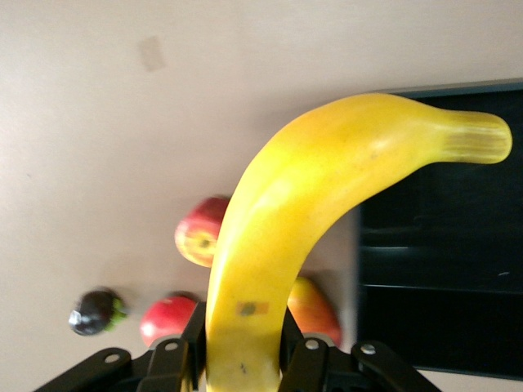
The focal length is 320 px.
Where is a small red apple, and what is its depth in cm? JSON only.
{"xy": [198, 238], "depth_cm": 32.3}
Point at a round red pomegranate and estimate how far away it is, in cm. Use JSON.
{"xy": [167, 321], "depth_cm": 40.0}
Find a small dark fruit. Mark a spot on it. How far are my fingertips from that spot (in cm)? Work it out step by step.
Where the fingertips would meet: at (244, 319), depth ≈ 16.4 cm
Small dark fruit: at (96, 312), depth ≈ 44.2 cm
Forward = object depth - fingertip depth = 44.2 - 16.4 = 27.8 cm
Right of the fingertips ≈ -22.6 cm
Down from the fingertips ≈ 9.7 cm
Distance = sqrt(forward^2 + right^2 + down^2) = sqrt(27.8^2 + (-22.6)^2 + 9.7^2) = 37.1 cm
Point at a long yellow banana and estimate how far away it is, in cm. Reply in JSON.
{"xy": [310, 188], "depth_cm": 10.2}
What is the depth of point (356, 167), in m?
0.102
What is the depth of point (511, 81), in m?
0.259
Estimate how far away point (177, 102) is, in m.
0.328
